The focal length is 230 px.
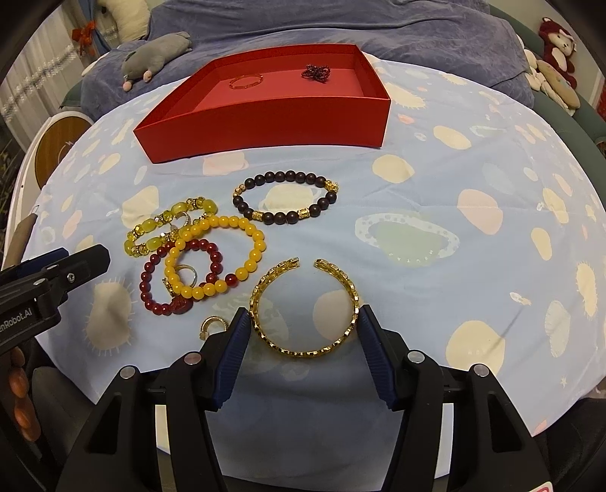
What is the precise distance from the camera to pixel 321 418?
98 millimetres

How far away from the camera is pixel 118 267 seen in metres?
0.151

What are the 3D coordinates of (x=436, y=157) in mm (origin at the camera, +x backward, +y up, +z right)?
(-178, 90, 121)

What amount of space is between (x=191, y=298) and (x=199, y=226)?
0.165 ft

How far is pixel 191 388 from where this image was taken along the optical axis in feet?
0.198

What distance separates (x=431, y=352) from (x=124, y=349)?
0.197 metres

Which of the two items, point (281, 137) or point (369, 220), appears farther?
point (281, 137)

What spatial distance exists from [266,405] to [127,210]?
211mm

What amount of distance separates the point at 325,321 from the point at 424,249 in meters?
0.078

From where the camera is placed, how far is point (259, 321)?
12.6 cm

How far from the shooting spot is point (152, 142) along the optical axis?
0.590ft

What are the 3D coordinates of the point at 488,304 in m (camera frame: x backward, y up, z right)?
(-0.115, -0.032, 0.118)

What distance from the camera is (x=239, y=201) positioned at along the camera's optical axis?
6.43 inches

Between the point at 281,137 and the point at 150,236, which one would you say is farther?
the point at 281,137

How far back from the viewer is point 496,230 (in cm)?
13.9

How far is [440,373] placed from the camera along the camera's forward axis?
0.064 m

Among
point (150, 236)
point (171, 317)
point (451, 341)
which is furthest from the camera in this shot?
point (150, 236)

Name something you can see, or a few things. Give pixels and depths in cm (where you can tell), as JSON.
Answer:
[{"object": "red box", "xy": [265, 125], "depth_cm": 17.3}, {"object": "dark red chain", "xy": [316, 72]}, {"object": "thin red bangle", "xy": [246, 81]}, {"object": "orange bead bracelet", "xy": [257, 245]}, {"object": "dark red bead bracelet", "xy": [159, 291]}, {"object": "gold open bangle", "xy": [305, 307]}]
